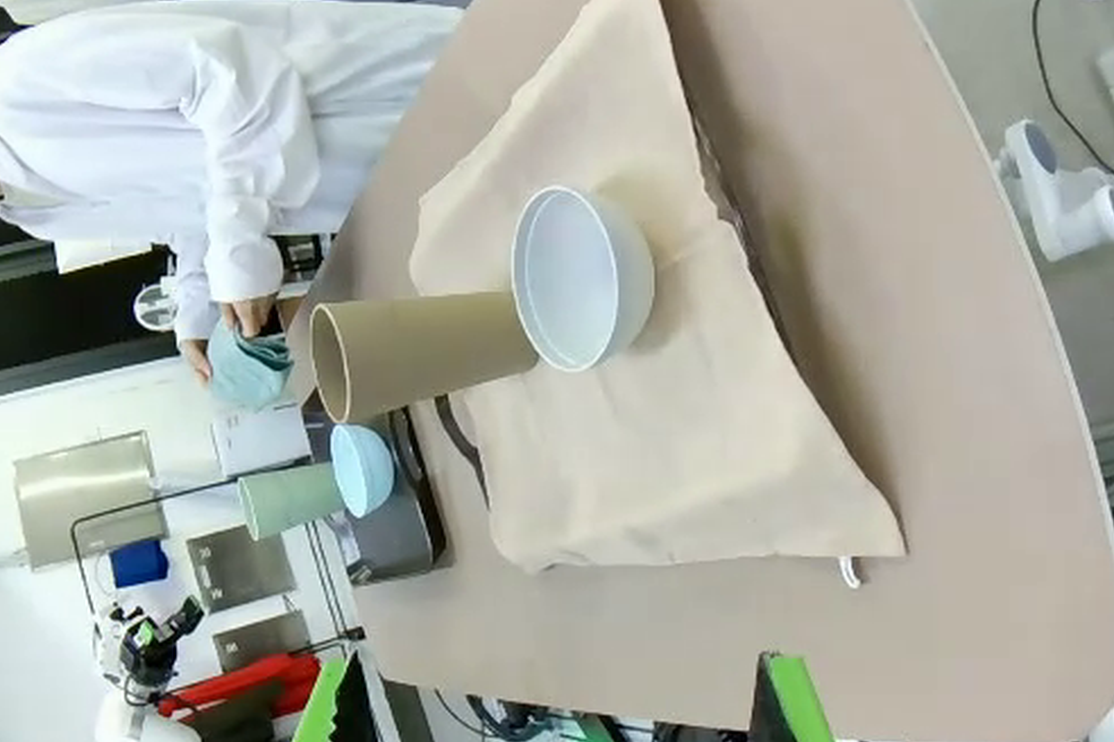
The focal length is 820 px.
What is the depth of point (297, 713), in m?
4.205
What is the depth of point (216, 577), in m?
4.243
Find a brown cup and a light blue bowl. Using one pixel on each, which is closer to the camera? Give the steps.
Brown cup: pixel (386, 356), depth ≈ 54.9 cm
Light blue bowl: pixel (361, 451), depth ≈ 93.3 cm
Depths: 54.9 < 93.3
Closer: brown cup
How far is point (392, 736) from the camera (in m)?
4.417
